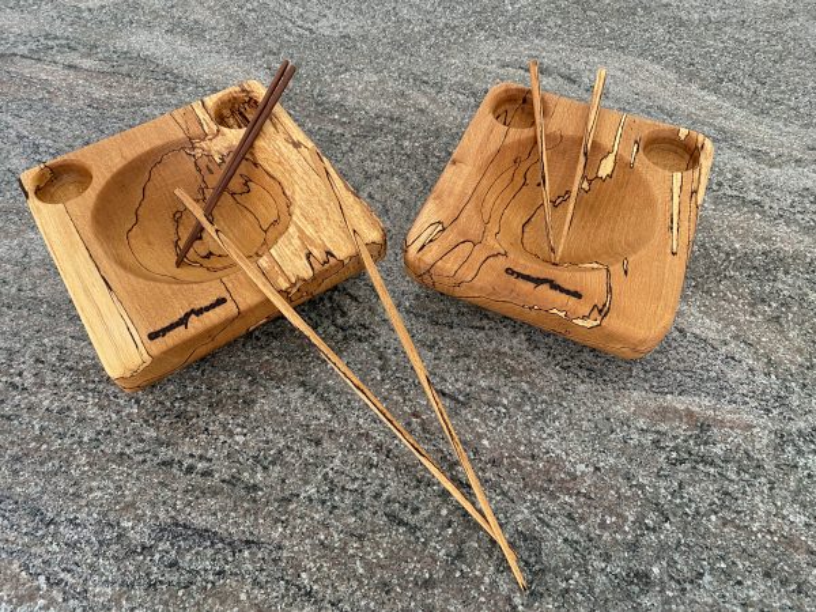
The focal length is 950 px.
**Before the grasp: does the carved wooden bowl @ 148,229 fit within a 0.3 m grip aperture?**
yes

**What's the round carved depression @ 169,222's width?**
0.123 m

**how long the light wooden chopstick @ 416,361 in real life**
0.266 m

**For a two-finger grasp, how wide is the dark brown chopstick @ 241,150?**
0.006 m

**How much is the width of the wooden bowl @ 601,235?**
0.163 m

